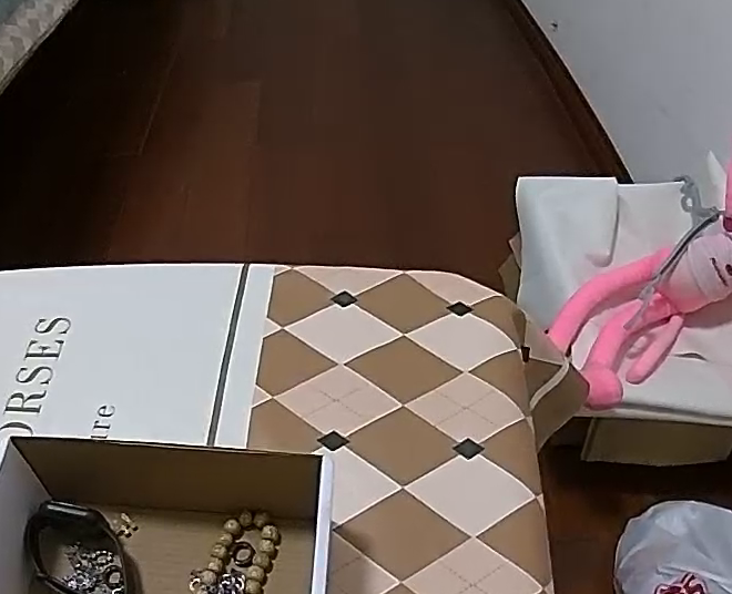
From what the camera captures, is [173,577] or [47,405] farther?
[47,405]

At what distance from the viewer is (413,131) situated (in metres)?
1.522

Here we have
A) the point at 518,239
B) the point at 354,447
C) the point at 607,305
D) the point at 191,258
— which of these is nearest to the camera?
the point at 354,447

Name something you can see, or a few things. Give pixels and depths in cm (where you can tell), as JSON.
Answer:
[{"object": "pink plush toy", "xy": [683, 282], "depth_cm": 83.8}, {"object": "black band", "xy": [77, 563]}]

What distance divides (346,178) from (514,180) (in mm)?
347

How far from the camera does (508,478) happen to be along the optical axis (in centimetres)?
40.3

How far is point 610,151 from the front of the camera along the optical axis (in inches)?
55.23

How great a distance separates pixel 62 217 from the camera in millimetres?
1279

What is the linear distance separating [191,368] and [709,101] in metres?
0.948

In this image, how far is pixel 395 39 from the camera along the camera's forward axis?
1882mm

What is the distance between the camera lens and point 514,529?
378 mm

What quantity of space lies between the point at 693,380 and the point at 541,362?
0.374 m

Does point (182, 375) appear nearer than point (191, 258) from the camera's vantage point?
Yes

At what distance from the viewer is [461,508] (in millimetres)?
388

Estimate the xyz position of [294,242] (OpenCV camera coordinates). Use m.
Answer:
(-0.128, -0.102, 1.239)

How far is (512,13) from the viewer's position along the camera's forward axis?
202.2 centimetres

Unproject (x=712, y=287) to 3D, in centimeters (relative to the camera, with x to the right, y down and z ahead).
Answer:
(44.8, -3.5, 82.0)

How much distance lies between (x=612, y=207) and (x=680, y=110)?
0.286 meters
